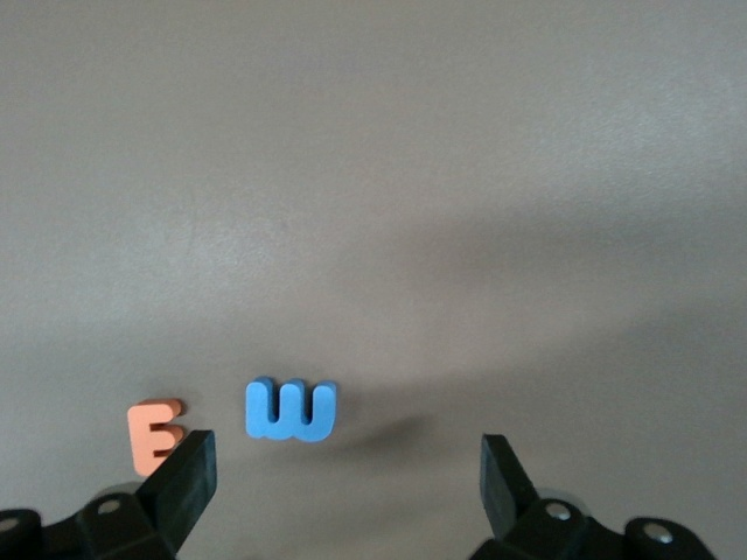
[request] Is the blue letter at column 290, row 408 narrower than a width of 49 millimeters? (Y/N)
[reply] Y
[request] Imagine someone sliding the orange letter at column 155, row 435 over to the blue letter at column 290, row 408. Right or left, in the image?
[reply] right
